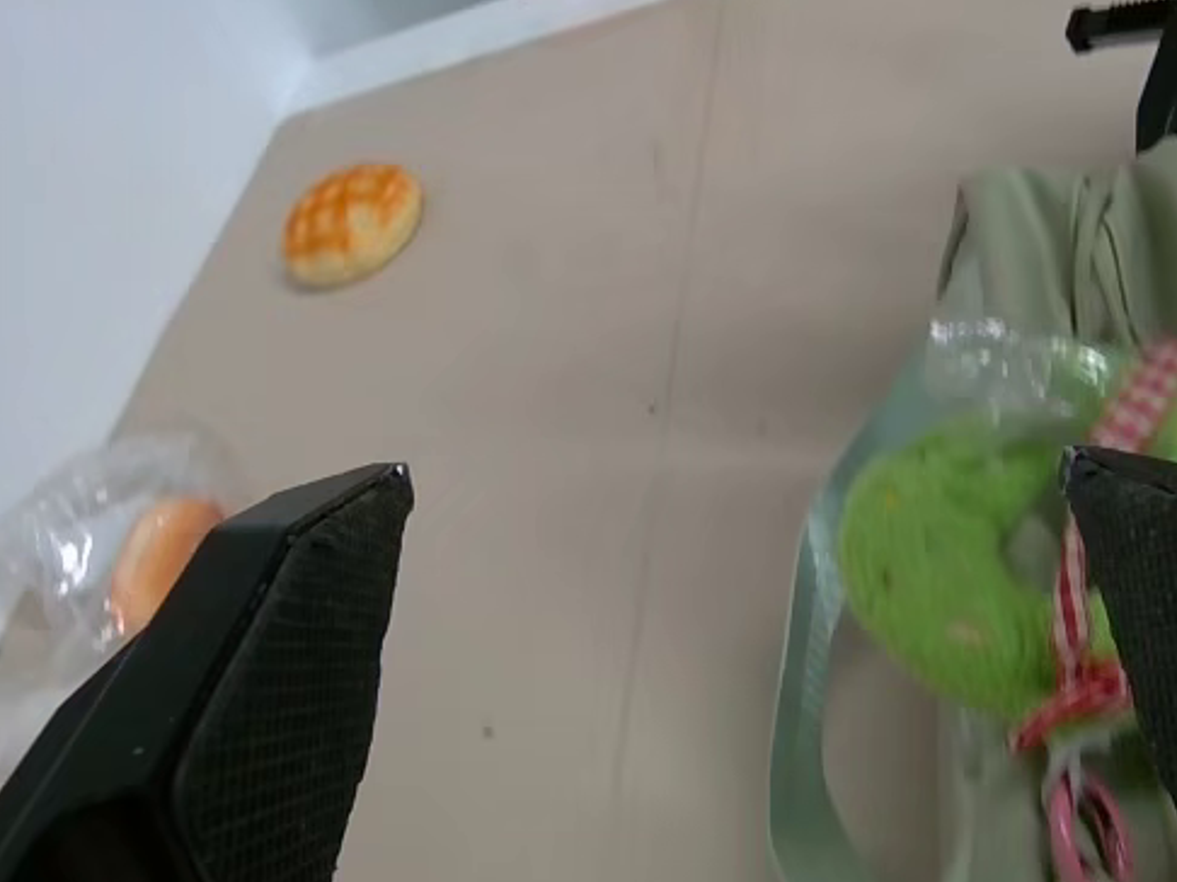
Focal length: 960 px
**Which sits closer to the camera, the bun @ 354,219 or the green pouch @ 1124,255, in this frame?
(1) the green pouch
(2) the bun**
(1)

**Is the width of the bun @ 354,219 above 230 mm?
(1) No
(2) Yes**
(1)

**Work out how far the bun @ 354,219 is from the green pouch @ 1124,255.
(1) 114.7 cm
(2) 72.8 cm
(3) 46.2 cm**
(3)

